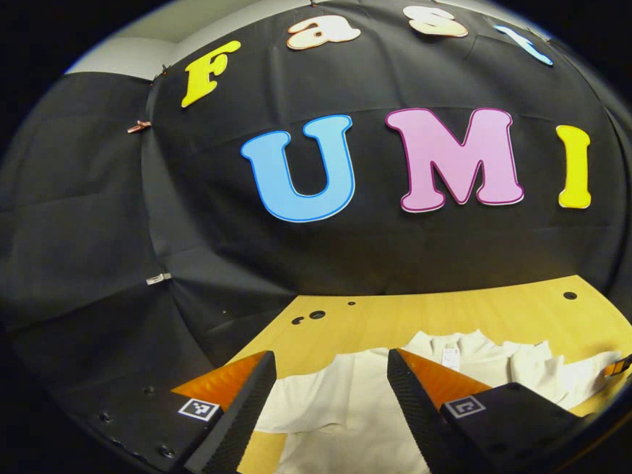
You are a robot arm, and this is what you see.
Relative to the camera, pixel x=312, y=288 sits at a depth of 0.79 m.
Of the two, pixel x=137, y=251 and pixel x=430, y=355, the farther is pixel x=137, y=251.
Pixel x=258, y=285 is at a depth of 0.86 m.
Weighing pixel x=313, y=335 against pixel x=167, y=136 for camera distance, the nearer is pixel x=313, y=335.
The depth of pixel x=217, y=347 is 0.79 m.
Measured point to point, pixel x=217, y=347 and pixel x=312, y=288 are 0.50 m apart.
